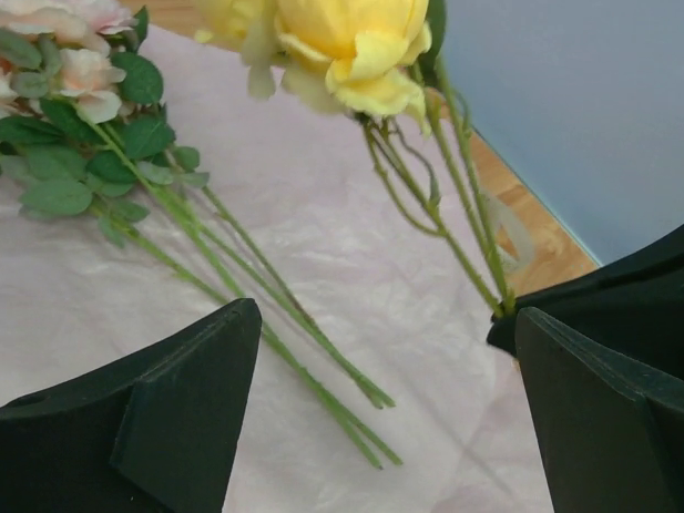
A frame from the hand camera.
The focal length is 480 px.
### If the gripper were directly over the bouquet at <38, 108> but should be over the tall green rose stem at <354, 427>, which way should it shift to correct the error, right or left?
Right.

### A robot computes the horizontal offset from the bouquet at <38, 108> to the tall green rose stem at <354, 427> in image pixels, with x increasing rightward. Is that offset positive or negative?
Positive.

